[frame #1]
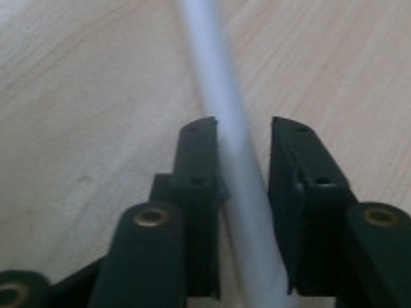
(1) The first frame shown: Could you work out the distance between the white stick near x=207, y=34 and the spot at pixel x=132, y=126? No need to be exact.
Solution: 0.04 metres
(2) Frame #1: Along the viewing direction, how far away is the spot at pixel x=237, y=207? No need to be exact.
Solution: 0.10 metres
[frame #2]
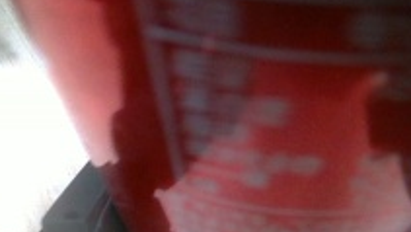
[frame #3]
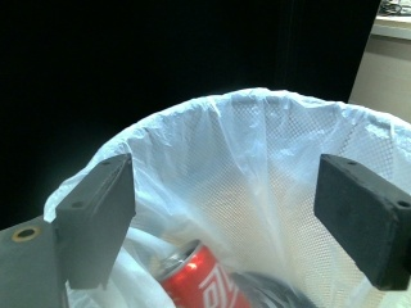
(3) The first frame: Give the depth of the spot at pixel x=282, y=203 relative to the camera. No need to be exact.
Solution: 0.09 metres
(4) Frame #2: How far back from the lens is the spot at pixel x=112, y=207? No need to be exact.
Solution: 0.08 metres
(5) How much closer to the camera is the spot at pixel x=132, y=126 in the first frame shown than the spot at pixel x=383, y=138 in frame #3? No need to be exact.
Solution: 0.09 metres
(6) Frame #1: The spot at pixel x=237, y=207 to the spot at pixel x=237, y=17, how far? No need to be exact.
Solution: 0.07 metres
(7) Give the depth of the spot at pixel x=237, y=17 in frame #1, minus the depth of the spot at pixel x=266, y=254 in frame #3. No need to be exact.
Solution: -0.18 metres
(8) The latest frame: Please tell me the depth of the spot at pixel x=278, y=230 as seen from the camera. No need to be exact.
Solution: 0.30 metres
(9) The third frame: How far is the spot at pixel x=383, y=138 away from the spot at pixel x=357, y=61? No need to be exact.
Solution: 1.06 metres
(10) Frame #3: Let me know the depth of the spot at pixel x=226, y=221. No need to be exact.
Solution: 0.30 metres
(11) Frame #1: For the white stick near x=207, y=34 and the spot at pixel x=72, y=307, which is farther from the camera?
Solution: the white stick near x=207, y=34
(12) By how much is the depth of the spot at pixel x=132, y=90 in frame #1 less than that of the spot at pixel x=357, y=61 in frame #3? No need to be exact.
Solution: 0.97 metres
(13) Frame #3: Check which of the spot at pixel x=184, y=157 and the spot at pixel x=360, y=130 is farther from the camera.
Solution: the spot at pixel x=184, y=157
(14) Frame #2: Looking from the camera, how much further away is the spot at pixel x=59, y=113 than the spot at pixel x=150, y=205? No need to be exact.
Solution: 0.12 metres
